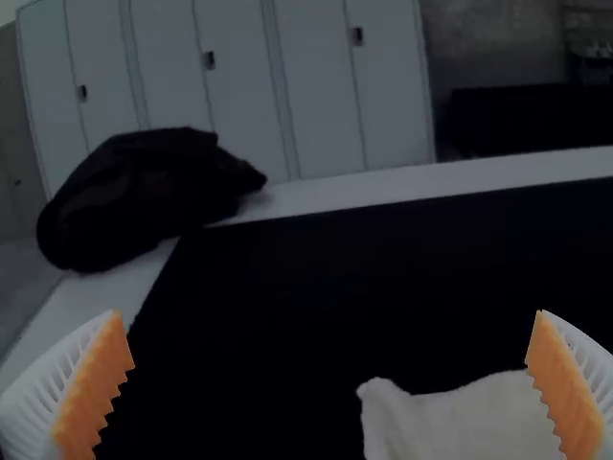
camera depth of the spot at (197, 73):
335.4 cm.
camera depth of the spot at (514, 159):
111.0 cm.
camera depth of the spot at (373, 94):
346.1 cm.
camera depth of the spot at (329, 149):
361.8 cm.
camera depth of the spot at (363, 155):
364.5 cm.
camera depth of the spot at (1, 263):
332.6 cm.
